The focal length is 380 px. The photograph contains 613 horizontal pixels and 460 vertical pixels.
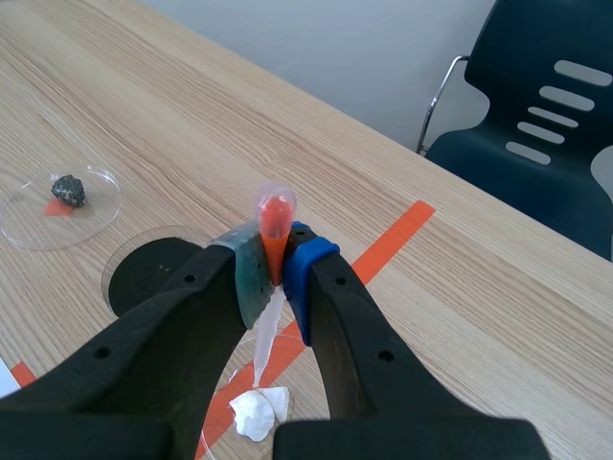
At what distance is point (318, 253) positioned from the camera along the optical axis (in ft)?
0.325

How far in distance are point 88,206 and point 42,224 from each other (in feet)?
0.118

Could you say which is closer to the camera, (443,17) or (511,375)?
(511,375)

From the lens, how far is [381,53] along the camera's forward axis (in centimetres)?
89.2

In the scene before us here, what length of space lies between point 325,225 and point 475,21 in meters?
0.751

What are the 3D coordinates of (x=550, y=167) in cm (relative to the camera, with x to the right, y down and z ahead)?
(58.5, -15.0, 91.2)

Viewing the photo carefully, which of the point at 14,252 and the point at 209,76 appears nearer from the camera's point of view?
the point at 14,252

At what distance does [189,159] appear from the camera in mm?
365

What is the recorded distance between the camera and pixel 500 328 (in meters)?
0.279

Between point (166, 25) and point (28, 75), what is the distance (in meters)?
0.201

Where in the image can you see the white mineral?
(257,412)

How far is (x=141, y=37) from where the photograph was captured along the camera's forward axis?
512mm

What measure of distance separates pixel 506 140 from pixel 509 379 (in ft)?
2.689

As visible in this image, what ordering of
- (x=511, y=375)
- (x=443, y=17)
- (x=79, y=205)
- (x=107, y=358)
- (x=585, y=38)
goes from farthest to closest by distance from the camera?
(x=443, y=17)
(x=585, y=38)
(x=79, y=205)
(x=511, y=375)
(x=107, y=358)

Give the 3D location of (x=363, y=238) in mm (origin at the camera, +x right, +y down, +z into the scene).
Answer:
(44, 8, 323)

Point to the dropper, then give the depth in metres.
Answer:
(274,216), 0.095 metres

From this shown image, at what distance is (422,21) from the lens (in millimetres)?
830

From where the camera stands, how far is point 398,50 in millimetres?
882

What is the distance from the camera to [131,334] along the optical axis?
66 millimetres
